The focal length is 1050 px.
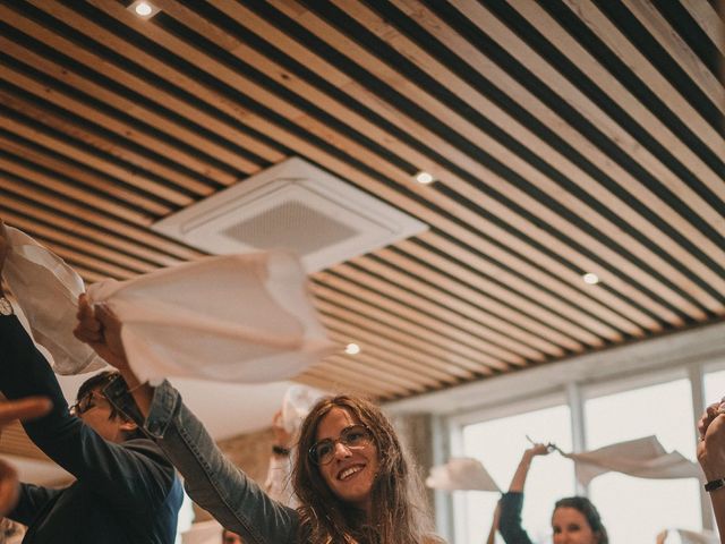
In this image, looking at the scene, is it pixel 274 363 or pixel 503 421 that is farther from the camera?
pixel 503 421

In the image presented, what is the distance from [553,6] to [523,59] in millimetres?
278

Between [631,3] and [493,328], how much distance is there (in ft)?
10.9

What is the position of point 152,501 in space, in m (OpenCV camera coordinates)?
(-0.40, 0.44, 2.00)

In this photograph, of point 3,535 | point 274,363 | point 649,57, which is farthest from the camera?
point 649,57

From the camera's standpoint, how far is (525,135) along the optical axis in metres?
4.34

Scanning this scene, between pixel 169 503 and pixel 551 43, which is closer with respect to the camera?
pixel 169 503

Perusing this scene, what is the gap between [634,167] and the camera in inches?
185

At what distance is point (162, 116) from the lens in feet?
13.5

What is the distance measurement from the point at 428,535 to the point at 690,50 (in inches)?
91.2

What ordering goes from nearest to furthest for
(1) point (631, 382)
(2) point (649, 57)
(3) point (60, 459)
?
(3) point (60, 459) → (2) point (649, 57) → (1) point (631, 382)

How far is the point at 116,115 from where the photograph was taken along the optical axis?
13.4 ft

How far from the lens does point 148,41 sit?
3.66 meters

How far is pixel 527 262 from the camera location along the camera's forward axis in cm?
568

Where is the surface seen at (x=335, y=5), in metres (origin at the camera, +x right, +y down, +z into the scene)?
(-0.09, -0.88, 3.48)

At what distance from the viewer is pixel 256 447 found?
9.16 m

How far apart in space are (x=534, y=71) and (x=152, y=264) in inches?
99.8

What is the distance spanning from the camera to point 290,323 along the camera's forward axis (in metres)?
1.54

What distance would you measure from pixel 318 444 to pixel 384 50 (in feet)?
6.15

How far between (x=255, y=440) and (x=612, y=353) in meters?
3.51

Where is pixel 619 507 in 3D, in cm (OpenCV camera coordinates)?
(179, 164, 735)

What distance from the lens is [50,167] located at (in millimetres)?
4461

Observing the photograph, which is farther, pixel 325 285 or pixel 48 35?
pixel 325 285
